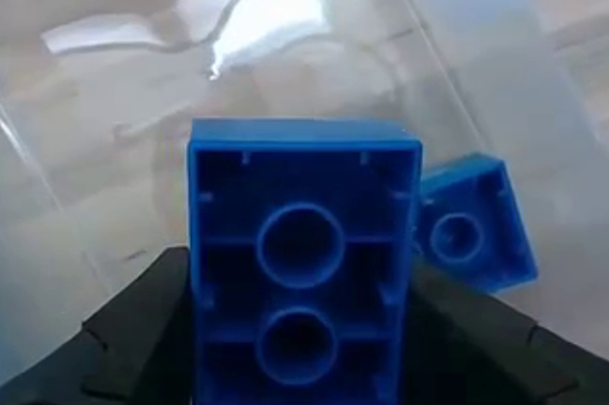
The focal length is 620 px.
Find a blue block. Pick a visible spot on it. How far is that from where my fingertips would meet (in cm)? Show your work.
Where the fingertips would meet: pixel (285, 282), depth ~ 11.0 cm
Blue block: pixel (301, 183), depth ~ 8.8 cm
Ahead = object depth - fingertip depth = 8.8 - 11.0 = -2.2 cm
Right of the fingertips ~ 0.0 cm
Down from the fingertips ~ -1.8 cm
Distance = sqrt(ahead**2 + right**2 + down**2) = sqrt((-2.2)**2 + 0.0**2 + (-1.8)**2) = 2.8 cm
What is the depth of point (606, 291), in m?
0.18
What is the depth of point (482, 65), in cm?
17.9
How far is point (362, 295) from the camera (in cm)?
9.2
